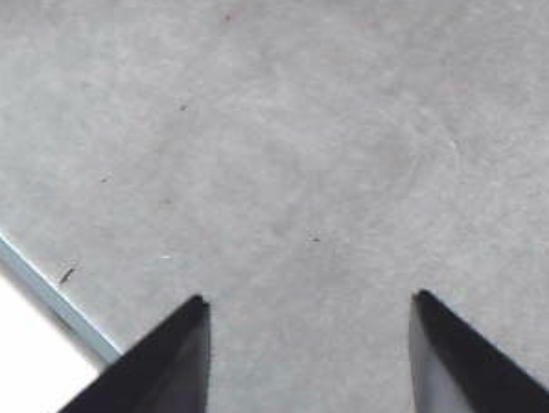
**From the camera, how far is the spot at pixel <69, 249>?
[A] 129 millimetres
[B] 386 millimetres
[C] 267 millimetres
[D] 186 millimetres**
B

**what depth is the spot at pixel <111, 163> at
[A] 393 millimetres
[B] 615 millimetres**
A

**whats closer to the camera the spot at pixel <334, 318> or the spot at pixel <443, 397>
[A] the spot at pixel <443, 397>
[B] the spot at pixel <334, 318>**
A

